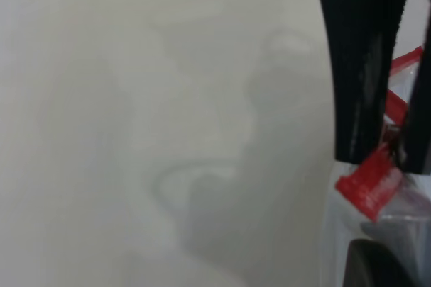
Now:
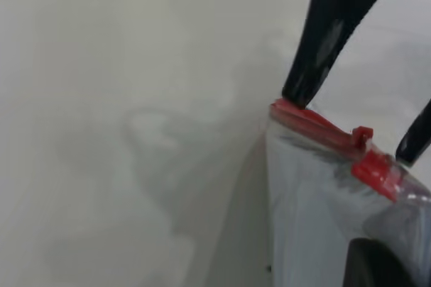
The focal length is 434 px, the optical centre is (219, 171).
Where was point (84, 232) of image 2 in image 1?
out of view
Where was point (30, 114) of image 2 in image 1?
[67, 207]
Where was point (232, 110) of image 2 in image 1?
[256, 132]
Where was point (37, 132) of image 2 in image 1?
[78, 222]
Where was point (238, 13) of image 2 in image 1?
[236, 30]
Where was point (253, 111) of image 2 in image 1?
[278, 125]
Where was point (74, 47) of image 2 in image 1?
[89, 128]
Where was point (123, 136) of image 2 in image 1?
[157, 198]
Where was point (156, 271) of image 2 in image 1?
out of view
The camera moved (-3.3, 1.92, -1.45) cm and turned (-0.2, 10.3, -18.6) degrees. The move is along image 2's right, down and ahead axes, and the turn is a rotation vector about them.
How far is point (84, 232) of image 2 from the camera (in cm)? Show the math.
Same point in image 1: out of view, so can't triangulate
Depth by eye ~ 27.0 cm
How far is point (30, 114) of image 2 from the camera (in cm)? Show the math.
Same point in image 1: (67, 207)
Lens distortion: small
Without the rotation = (67, 207) rotated by (0.2, -10.3, 18.6) degrees = (-30, 141)
Disparity in x = -30 - 30 = -60 px
Pixels from centre = -30 - 219 = -249 px
Depth = (focal length * move right - pixels from centre * move ahead) / disparity = (434 * (-3.3) - (-249) * (-1.45)) / (-60) = (-1432.2 - 361.05) / (-60) = -1793.25 / (-60) = 29.9 cm
